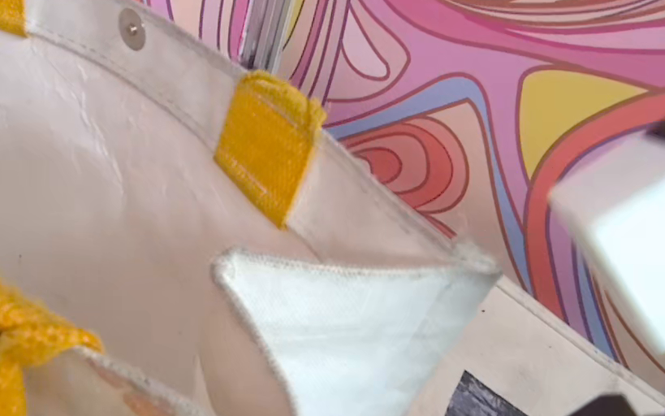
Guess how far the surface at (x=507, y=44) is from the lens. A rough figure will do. 0.55 m
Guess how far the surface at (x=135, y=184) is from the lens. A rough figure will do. 0.23 m
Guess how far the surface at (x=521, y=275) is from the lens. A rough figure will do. 0.61 m
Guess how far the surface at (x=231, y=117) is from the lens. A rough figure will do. 0.20 m
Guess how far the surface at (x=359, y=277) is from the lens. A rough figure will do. 0.13 m
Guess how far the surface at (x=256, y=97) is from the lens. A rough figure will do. 0.20 m
